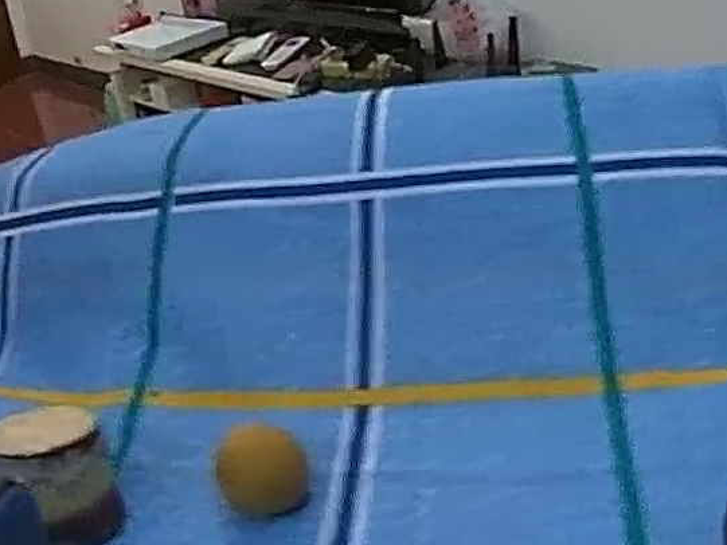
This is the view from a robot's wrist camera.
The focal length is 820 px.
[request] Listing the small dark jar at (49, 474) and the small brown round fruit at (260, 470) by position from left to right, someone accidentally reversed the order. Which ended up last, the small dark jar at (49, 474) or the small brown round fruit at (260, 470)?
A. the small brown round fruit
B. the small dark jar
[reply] B
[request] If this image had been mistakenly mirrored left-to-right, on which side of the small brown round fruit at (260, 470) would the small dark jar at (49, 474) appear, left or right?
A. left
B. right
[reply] B
